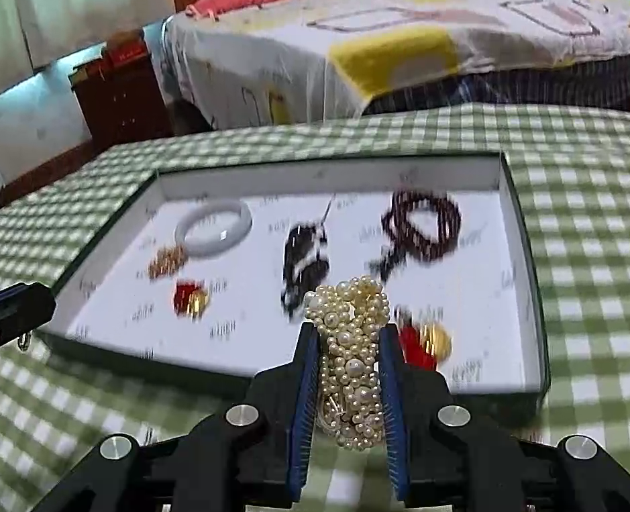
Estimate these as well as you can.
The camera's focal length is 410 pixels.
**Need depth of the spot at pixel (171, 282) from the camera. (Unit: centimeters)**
Its depth is about 30.5 centimeters.

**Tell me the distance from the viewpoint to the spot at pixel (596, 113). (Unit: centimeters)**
About 41.1 centimeters.

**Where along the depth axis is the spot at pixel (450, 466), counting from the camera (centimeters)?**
Close to 6.6 centimeters.

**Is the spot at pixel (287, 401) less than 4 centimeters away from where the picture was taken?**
no

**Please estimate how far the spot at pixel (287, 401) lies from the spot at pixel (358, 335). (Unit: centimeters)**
About 4.7 centimeters apart.

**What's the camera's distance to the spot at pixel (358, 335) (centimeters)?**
It's about 12.7 centimeters away.

